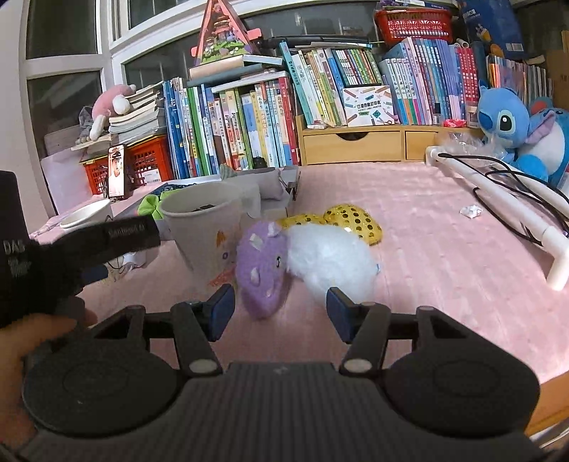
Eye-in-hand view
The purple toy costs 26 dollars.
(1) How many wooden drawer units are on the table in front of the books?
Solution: There is one wooden drawer unit.
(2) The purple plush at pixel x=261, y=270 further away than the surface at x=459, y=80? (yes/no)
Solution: No.
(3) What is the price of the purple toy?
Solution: 26 dollars
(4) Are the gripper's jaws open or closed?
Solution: The gripper's jaws are open.
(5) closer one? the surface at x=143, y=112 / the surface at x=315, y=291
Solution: surface at x=315, y=291
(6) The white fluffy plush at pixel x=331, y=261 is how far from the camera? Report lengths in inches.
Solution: 7.5
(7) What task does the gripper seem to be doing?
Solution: It seems to be reaching for or picking up the soft toys on the table.
